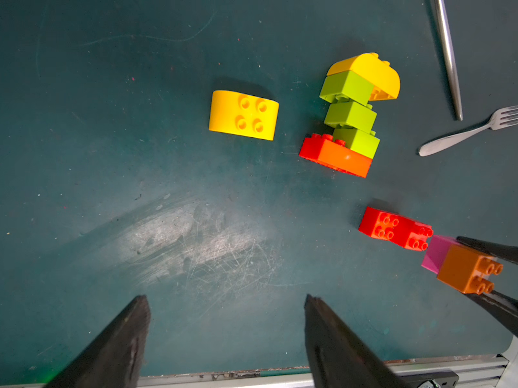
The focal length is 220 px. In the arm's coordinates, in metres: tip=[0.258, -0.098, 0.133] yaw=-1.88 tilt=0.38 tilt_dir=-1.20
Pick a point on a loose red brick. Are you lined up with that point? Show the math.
Loose red brick: at (395, 232)
Where the gripper would land: (190, 212)
Error right in the picture ~ 0.246 m
Error up in the picture ~ -0.043 m
Picture right, in the arm's axes = (cos(yaw), sin(yaw)) = (cos(-1.88), sin(-1.88)) = (-0.304, -0.953)
Picture up, in the arm's axes = (-sin(yaw), cos(yaw)) = (0.953, -0.304)
Move = error right * picture right + error up * picture up = 0.246 * (-0.304, -0.953) + (-0.043) * (0.953, -0.304) = (-0.116, -0.221) m
Goal = tip + move = (0.258, -0.098) + (-0.116, -0.221) = (0.142, -0.319) m
Length of the move = sqrt((-0.116)**2 + (-0.221)**2) = 0.250 m
Lined up (within 0.02 m)? 0.250 >= 0.02, so no
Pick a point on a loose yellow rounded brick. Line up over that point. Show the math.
Loose yellow rounded brick: at (243, 114)
Where the gripper would land: (190, 212)
Error right in the picture ~ 0.045 m
Error up in the picture ~ 0.084 m
Picture right, in the arm's axes = (cos(yaw), sin(yaw)) = (cos(-1.88), sin(-1.88)) = (-0.304, -0.953)
Picture up, in the arm's axes = (-sin(yaw), cos(yaw)) = (0.953, -0.304)
Move = error right * picture right + error up * picture up = 0.045 * (-0.304, -0.953) + 0.084 * (0.953, -0.304) = (0.066, -0.068) m
Goal = tip + move = (0.258, -0.098) + (0.066, -0.068) = (0.324, -0.166) m
Length of the move = sqrt(0.066**2 + (-0.068)**2) = 0.095 m
Lined up before the move (within 0.02 m)? 0.095 >= 0.02, so no
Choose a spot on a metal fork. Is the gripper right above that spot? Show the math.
Metal fork: at (476, 129)
Where the gripper would land: (190, 212)
Error right in the picture ~ 0.390 m
Error up in the picture ~ 0.072 m
Picture right, in the arm's axes = (cos(yaw), sin(yaw)) = (cos(-1.88), sin(-1.88)) = (-0.304, -0.953)
Picture up, in the arm's axes = (-sin(yaw), cos(yaw)) = (0.953, -0.304)
Move = error right * picture right + error up * picture up = 0.390 * (-0.304, -0.953) + 0.072 * (0.953, -0.304) = (-0.050, -0.394) m
Goal = tip + move = (0.258, -0.098) + (-0.050, -0.394) = (0.208, -0.492) m
Length of the move = sqrt((-0.050)**2 + (-0.394)**2) = 0.397 m
Lined up (within 0.02 m)? 0.397 >= 0.02, so no
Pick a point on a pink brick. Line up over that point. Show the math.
Pink brick: at (437, 251)
Where the gripper would land: (190, 212)
Error right in the picture ~ 0.226 m
Error up in the picture ~ -0.036 m
Picture right, in the arm's axes = (cos(yaw), sin(yaw)) = (cos(-1.88), sin(-1.88)) = (-0.304, -0.953)
Picture up, in the arm's axes = (-sin(yaw), cos(yaw)) = (0.953, -0.304)
Move = error right * picture right + error up * picture up = 0.226 * (-0.304, -0.953) + (-0.036) * (0.953, -0.304) = (-0.103, -0.204) m
Goal = tip + move = (0.258, -0.098) + (-0.103, -0.204) = (0.155, -0.302) m
Length of the move = sqrt((-0.103)**2 + (-0.204)**2) = 0.229 m
Lined up before the move (within 0.02 m)? 0.229 >= 0.02, so no
